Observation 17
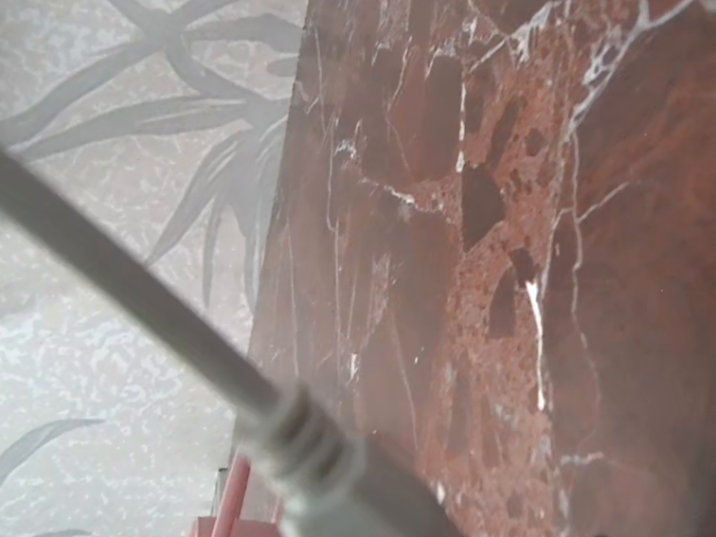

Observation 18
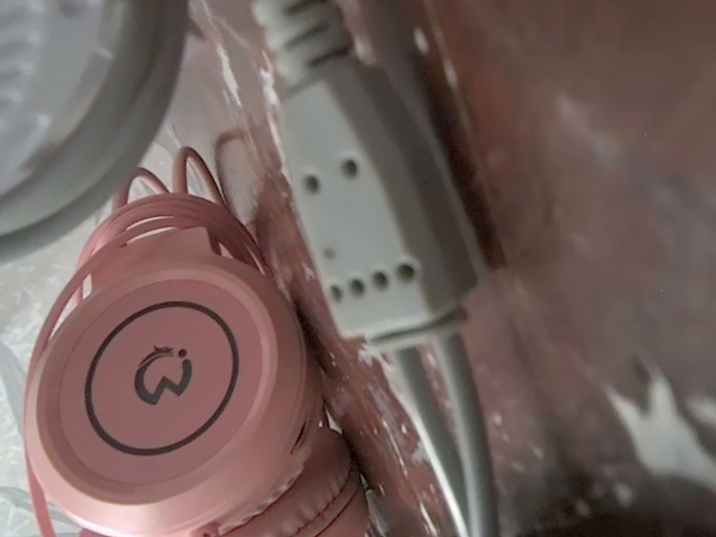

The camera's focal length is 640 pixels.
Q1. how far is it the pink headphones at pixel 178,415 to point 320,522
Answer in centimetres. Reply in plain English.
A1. About 7.5 cm apart.

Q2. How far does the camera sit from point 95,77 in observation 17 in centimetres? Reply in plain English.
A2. Approximately 64.3 cm.

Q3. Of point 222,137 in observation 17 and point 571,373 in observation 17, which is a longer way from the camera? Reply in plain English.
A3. I think point 222,137 in observation 17.

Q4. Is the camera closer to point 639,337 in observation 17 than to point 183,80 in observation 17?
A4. Yes.

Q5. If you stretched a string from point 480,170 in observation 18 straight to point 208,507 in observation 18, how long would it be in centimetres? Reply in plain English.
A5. About 20.5 cm, straight-line.

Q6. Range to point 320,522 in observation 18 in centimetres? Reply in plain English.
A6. It's roughly 27.9 cm from the lens.

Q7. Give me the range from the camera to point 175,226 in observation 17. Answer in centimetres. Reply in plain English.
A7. I'd say 70.0 cm.

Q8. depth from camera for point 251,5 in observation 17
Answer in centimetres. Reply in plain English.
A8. Somewhere near 63.8 cm.

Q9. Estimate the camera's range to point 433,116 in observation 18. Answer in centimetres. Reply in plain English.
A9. Somewhere near 6.3 cm.

